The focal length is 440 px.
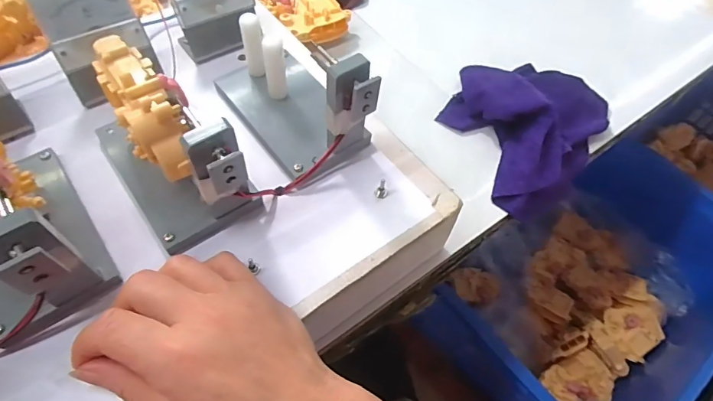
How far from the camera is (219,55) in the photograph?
375 millimetres

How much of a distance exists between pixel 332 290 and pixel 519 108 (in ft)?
0.850

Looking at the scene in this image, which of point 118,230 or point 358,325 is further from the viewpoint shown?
point 358,325

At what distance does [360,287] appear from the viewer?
0.300 m

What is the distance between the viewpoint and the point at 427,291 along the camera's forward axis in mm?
383

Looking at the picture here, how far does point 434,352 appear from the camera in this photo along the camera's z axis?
81.6cm

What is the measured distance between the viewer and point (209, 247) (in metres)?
0.286

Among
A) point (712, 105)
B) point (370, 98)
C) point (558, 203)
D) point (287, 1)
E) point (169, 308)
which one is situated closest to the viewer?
point (169, 308)

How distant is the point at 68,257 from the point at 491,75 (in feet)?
1.259

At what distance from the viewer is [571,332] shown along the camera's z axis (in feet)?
2.575

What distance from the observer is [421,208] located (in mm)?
314

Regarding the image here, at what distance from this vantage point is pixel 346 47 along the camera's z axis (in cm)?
49.4

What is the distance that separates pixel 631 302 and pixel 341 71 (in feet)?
2.756

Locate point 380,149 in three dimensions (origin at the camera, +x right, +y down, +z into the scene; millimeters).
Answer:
(18, -39, 339)

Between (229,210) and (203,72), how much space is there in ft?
0.474

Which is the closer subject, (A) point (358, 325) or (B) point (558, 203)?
(A) point (358, 325)

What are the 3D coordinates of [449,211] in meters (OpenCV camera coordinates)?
(0.066, 0.008, 0.316)

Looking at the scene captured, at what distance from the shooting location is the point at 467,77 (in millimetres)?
450

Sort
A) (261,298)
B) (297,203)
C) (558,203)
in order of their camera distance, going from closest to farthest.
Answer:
1. (261,298)
2. (297,203)
3. (558,203)

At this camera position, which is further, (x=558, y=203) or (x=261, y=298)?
(x=558, y=203)

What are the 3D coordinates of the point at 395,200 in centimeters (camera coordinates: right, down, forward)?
(2.8, 0.0, 31.6)

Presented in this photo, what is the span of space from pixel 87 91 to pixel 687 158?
1446 millimetres
